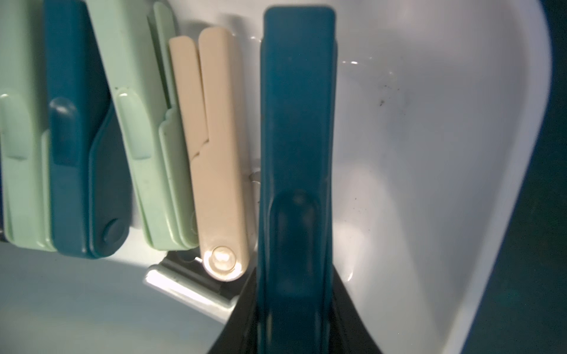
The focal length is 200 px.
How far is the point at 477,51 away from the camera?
7.6cm

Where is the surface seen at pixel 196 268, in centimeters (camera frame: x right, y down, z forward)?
(-5.8, 6.1, 13.4)

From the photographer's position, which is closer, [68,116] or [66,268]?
[68,116]

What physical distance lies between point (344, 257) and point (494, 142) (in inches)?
4.31

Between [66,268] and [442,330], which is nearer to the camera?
[442,330]

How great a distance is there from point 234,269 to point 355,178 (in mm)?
97

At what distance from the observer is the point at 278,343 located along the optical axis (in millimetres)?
66

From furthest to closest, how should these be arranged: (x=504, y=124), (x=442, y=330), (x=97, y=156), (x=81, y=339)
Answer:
(x=81, y=339) → (x=97, y=156) → (x=442, y=330) → (x=504, y=124)

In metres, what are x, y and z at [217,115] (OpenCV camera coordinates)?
(-0.036, -0.029, 0.110)

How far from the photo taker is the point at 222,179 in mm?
116

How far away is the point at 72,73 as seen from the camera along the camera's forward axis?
102 millimetres

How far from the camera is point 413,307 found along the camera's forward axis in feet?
0.355

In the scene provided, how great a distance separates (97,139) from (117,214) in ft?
0.156

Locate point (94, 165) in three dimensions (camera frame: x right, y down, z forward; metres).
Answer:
(-0.107, -0.003, 0.113)

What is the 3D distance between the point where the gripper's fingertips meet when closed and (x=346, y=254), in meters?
0.071

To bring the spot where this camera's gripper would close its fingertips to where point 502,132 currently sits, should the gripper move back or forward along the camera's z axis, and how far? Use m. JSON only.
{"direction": "back", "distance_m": 0.023}

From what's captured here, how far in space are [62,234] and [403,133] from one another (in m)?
0.212

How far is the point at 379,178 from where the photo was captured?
0.136m

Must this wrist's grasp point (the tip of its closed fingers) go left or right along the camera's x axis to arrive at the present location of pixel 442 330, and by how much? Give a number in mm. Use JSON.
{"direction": "right", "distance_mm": 69}

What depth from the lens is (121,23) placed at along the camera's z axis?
0.318 ft

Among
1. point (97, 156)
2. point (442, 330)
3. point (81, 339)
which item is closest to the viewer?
point (442, 330)

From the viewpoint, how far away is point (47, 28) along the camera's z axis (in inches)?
3.89

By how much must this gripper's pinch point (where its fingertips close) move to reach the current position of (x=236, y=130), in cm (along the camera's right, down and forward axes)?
(-3.1, -7.3, 1.9)

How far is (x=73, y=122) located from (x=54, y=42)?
0.121 feet

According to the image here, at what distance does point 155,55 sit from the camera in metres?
0.108

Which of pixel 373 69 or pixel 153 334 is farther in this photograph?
pixel 153 334

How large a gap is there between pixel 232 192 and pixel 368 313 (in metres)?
0.122
